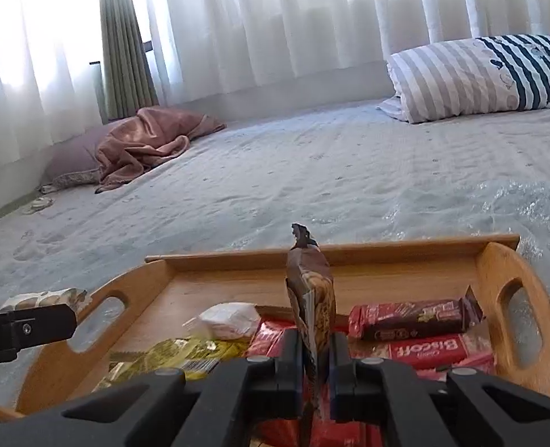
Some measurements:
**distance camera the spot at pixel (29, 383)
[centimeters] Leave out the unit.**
26.5

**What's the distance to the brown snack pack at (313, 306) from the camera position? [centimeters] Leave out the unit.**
10.7

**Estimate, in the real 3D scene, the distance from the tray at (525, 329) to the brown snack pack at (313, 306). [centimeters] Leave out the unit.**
20.0

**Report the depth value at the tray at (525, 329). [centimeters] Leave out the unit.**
23.1

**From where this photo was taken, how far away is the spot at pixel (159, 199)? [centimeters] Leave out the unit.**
81.6

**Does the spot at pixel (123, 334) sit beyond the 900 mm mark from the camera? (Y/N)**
N.

